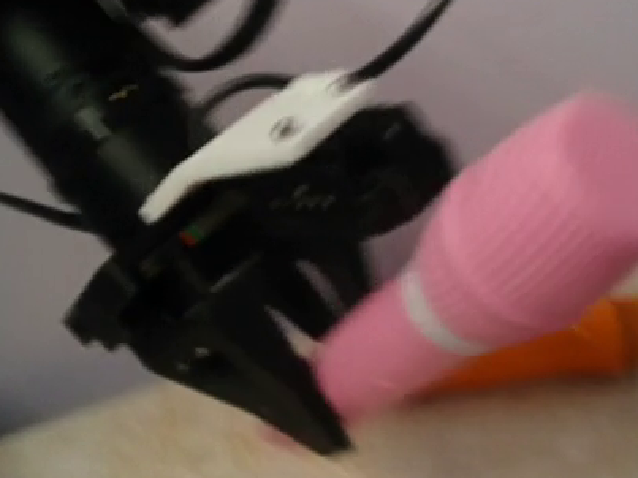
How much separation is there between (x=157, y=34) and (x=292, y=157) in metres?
0.340

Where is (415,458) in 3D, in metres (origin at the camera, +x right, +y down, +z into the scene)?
(0.055, 0.127, 0.456)

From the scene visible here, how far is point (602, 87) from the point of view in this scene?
2.121ft

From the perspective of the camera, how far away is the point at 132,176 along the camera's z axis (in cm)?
25.7

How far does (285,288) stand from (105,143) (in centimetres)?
8.3

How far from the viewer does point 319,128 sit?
0.198m

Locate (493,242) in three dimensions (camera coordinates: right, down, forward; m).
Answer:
(0.037, 0.001, 0.168)

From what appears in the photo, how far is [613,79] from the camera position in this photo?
648 millimetres

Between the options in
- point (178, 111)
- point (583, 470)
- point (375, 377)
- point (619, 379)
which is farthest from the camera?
point (619, 379)

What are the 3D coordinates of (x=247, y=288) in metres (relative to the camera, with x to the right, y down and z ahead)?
(-0.022, 0.015, 0.248)

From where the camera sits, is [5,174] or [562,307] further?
[5,174]

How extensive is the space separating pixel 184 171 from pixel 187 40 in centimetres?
30.1

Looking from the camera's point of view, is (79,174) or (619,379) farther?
(619,379)

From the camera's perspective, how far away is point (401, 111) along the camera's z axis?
0.202 m

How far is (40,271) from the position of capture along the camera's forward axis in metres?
0.536

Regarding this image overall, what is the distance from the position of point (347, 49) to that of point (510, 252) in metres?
0.410

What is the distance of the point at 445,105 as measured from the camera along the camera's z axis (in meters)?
0.599

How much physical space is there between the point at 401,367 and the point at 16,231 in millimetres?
371

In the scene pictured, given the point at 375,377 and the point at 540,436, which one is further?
the point at 540,436

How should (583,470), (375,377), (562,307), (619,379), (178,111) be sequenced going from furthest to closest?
(619,379) → (583,470) → (178,111) → (375,377) → (562,307)

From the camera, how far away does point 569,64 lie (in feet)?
2.049

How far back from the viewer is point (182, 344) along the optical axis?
26.2 centimetres

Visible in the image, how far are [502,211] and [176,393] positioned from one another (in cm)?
41.9
